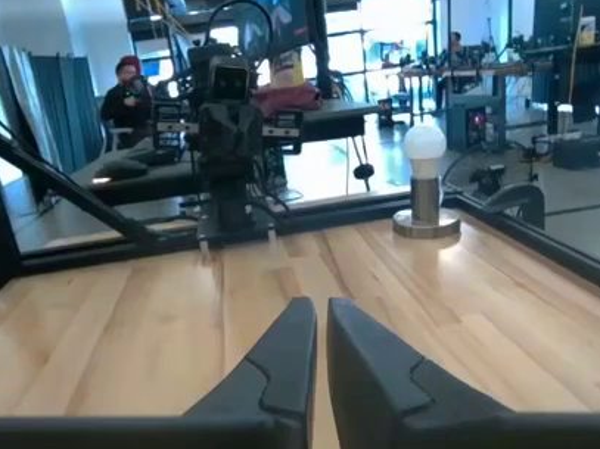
Quick one: depth of the spot at (557, 127)? (in centimeters) -> About 428.1 cm
Depth to the spot at (27, 258), please. (in centimeters) -> About 73.9 cm
Give the 3D distance separating the spot at (27, 258) and the spot at (158, 376). (in centimeters) -> About 44.3 cm
Can you tell how far the spot at (158, 376) is from the camera? (in centimeters) -> About 43.1 cm
how far away is the spot at (515, 25) from the camera in this shot
(in centimeters) -> About 431.8 cm
Depth of the spot at (454, 66) from the viewer? (in centimeters) -> About 442.6 cm
